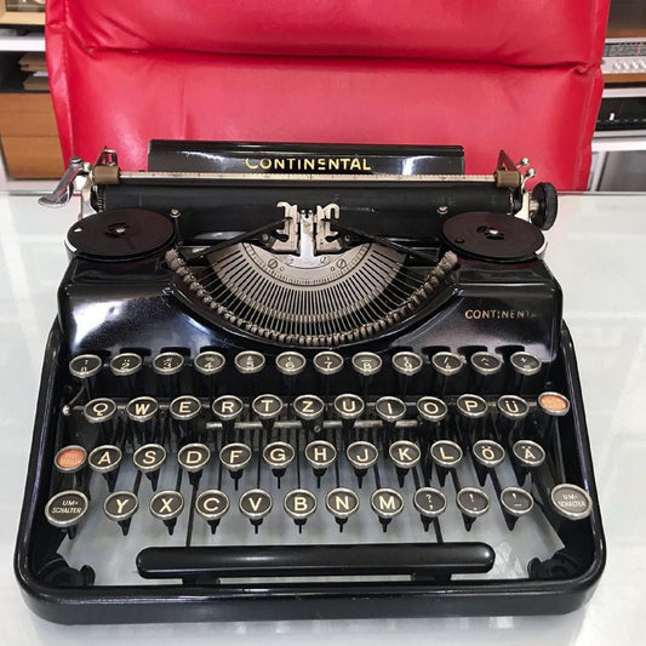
longest side of the typewriter keyboard	267mm.
width of the vintage typewriter at pixel x=307, y=394 in scene	287mm.
width (the 'umschalter' key at pixel x=67, y=510)	21mm.
length estimate for the typewriter base	281mm.
the typewriter body shell real width	284mm.
the typewriter base depth value	538mm.
